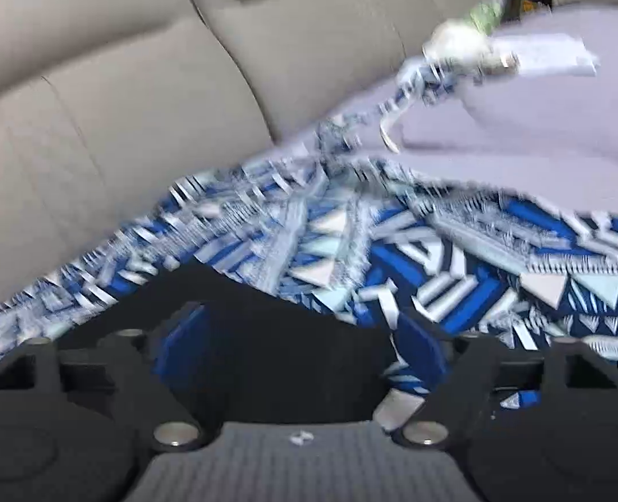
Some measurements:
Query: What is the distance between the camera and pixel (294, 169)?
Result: Approximately 18.8 inches
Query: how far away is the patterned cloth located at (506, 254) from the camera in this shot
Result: Approximately 9.4 inches
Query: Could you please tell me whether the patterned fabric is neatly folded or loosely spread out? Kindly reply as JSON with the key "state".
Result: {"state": "loosely spread out"}
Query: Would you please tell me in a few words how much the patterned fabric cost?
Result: Sorry, the photo can't show that.
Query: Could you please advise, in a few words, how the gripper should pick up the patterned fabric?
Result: Pinch a raised fold, then lift gently.
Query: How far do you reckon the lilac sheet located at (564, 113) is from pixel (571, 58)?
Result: Approximately 8.4 inches
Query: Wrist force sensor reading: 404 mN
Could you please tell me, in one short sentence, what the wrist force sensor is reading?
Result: The wrist force sensor is reading 404 mN.
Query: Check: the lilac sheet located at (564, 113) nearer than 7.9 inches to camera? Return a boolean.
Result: False
